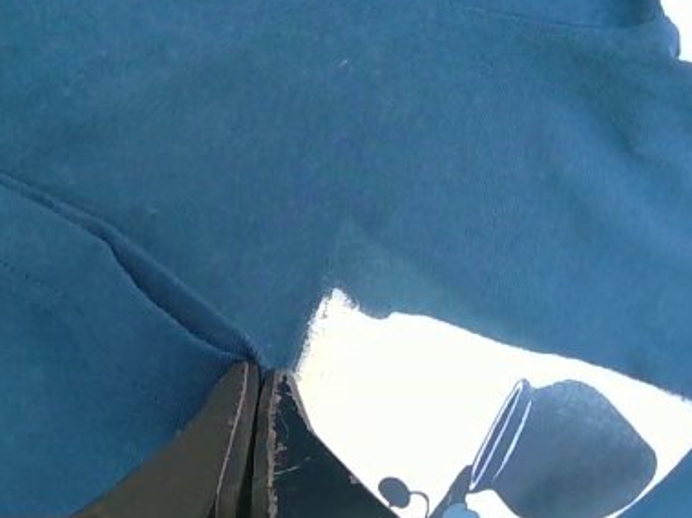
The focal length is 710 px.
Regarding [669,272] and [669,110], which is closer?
[669,110]

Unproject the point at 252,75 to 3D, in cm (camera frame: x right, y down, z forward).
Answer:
(-2.6, -5.0, 19.3)

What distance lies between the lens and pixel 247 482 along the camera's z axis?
3.41 inches

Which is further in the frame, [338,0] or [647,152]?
[647,152]

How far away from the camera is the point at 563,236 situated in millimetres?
255

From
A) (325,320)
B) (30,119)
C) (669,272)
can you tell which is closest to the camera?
(30,119)

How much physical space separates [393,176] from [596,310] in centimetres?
10.4

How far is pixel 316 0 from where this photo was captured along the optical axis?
19.5cm

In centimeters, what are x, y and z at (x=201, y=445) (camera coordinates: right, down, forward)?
(-2.0, 2.6, 9.7)

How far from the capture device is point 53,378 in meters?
0.190

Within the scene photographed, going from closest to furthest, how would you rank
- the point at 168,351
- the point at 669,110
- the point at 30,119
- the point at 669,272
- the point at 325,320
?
1. the point at 30,119
2. the point at 168,351
3. the point at 325,320
4. the point at 669,110
5. the point at 669,272

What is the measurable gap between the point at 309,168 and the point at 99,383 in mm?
85

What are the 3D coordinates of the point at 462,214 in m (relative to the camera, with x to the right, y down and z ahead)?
(0.038, -0.015, 0.235)

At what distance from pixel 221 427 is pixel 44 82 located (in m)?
0.110

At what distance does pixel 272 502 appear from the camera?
79 millimetres

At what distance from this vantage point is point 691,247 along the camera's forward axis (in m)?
0.284

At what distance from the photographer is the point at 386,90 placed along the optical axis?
0.694ft

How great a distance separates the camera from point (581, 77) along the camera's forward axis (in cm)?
23.8

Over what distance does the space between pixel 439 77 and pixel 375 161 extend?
32 millimetres

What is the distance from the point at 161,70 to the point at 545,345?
168 mm

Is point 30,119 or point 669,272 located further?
point 669,272

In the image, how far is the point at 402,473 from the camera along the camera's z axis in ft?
0.837

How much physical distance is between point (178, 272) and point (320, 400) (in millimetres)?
66
